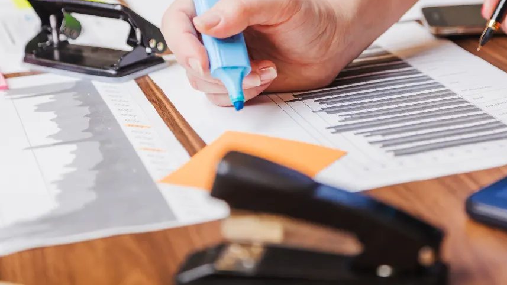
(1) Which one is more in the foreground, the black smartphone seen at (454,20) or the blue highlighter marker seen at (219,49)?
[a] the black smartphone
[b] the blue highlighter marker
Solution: [b] the blue highlighter marker
